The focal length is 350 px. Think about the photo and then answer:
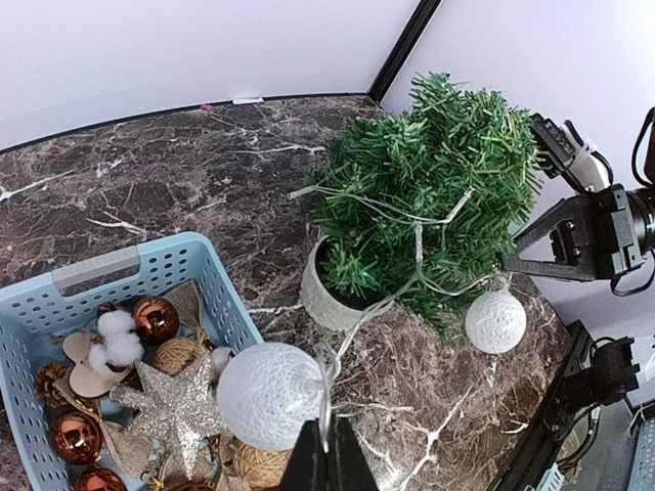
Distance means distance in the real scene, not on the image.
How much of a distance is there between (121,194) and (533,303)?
69.6cm

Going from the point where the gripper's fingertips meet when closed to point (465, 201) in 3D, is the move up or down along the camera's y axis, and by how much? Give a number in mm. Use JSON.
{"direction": "up", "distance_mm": 83}

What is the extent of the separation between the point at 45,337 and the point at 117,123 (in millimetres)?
337

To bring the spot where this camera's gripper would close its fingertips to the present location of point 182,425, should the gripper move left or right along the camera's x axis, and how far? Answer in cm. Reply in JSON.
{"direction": "left", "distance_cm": 10.6}

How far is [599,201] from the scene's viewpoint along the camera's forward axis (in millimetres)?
207

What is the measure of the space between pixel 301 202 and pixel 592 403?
0.555 metres

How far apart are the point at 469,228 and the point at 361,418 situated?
0.235m

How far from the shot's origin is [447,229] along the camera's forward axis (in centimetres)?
23.0

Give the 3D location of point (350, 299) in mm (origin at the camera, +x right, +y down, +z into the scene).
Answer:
(31, 51, 341)

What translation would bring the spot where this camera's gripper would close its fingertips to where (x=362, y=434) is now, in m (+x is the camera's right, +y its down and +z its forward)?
(0.044, 0.143, 0.240)

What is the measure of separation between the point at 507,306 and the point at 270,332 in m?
0.237

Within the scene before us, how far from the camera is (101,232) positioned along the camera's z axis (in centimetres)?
35.1

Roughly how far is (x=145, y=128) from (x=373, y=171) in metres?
0.395

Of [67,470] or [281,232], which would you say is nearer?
[67,470]

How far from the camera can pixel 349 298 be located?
1.120 feet

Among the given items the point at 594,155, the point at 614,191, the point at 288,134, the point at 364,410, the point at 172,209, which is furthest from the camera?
the point at 288,134

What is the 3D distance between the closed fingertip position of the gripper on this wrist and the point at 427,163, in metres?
0.176

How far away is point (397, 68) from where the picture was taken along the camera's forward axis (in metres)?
0.763

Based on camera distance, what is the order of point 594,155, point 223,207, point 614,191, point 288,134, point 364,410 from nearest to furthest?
point 614,191 → point 594,155 → point 364,410 → point 223,207 → point 288,134

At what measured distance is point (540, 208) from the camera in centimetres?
62.2

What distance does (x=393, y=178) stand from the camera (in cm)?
23.3

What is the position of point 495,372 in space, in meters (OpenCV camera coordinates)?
(0.257, 0.183, 0.444)

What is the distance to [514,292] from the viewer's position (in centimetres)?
56.4

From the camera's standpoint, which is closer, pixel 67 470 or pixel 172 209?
pixel 67 470

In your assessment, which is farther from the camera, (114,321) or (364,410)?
(364,410)

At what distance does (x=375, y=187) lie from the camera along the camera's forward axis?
241 millimetres

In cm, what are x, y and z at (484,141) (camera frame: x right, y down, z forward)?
(10.4, -6.6, 19.6)
